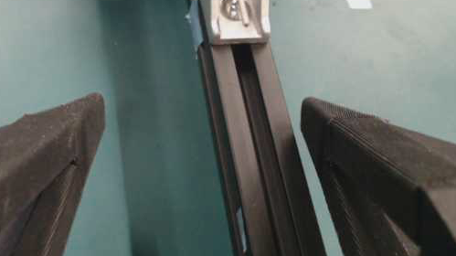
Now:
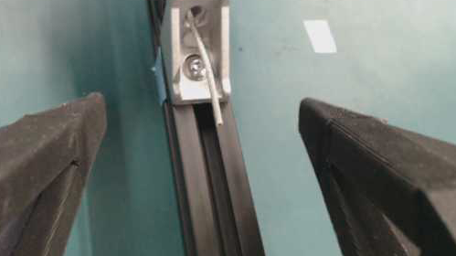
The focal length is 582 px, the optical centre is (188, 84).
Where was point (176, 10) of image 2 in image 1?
out of view
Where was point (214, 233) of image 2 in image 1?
[255, 170]
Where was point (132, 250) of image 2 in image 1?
[167, 196]
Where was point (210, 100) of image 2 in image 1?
[249, 40]
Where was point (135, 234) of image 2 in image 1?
[169, 181]
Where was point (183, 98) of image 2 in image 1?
[221, 37]
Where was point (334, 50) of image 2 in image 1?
[369, 6]
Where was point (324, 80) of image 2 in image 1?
[360, 36]
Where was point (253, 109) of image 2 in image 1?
[288, 62]
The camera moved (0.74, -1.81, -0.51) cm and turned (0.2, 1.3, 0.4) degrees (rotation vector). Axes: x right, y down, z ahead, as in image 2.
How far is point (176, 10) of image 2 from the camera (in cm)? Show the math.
Match in image 1: out of view, so can't triangulate
Depth by eye ≈ 17.8 cm
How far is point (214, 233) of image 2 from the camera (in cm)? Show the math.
Match in image 1: (255, 170)
Lens distortion: small
With the camera's turn undone = (255, 170) rotated by (-0.2, -1.3, -0.4) degrees = (242, 171)
Shift in y = 171 − 233 = -62 px
Pixels from centre = 171 − 84 = 87 px
Depth = (focal length × move down − pixels from centre × move ahead) / shift = (582 × (-1.81) − 87 × (-0.51)) / (-62) = (-1053.42 − (-44.37)) / (-62) = -1009.05 / (-62) = 16.3 cm
